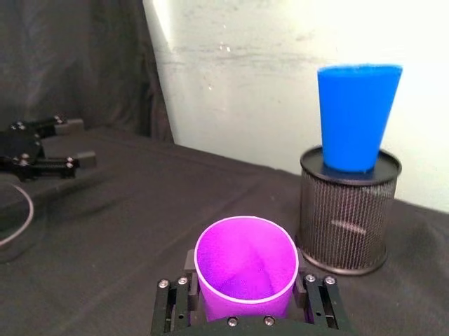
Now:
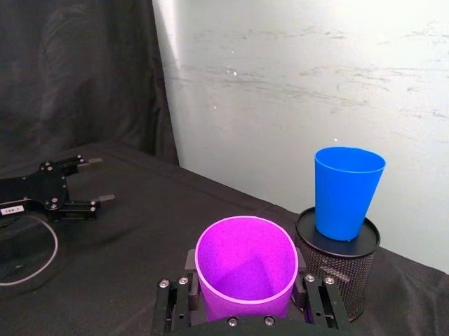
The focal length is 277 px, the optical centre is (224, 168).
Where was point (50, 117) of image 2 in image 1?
[36, 103]
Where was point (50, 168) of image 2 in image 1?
[22, 127]
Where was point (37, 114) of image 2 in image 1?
[23, 99]
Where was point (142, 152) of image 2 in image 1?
[134, 134]
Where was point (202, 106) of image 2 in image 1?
[196, 88]
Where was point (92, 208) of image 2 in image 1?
[69, 165]
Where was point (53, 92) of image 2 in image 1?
[38, 76]
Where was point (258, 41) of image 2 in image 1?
[250, 10]
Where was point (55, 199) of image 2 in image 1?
[25, 155]
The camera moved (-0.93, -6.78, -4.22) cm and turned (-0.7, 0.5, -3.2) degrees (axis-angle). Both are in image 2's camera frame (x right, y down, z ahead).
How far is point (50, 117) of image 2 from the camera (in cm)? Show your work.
Match in image 1: (36, 103)
Lens distortion: small
Without the rotation = (36, 103) rotated by (0.7, -0.5, 3.2) degrees = (36, 88)
Parallax in y = 88 − 117 = -29 px
Pixels from centre = 88 − 168 = -80 px
Depth = (focal length × move down − pixels from centre × move ahead) ÷ parallax = (277 × (-6.78) − (-80) × (-4.22)) ÷ (-29) = (-1878.06 − 337.6) ÷ (-29) = -2215.66 ÷ (-29) = 76.4 cm
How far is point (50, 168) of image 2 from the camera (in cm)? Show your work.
Match in image 1: (22, 127)
Lens distortion: small
Without the rotation = (22, 127) rotated by (0.7, -0.5, 3.2) degrees = (21, 112)
Parallax in y = 112 − 168 = -56 px
Pixels from centre = 112 − 168 = -56 px
Depth = (focal length × move down − pixels from centre × move ahead) ÷ parallax = (277 × (-6.78) − (-56) × (-4.22)) ÷ (-56) = (-1878.06 − 236.32) ÷ (-56) = -2114.38 ÷ (-56) = 37.8 cm
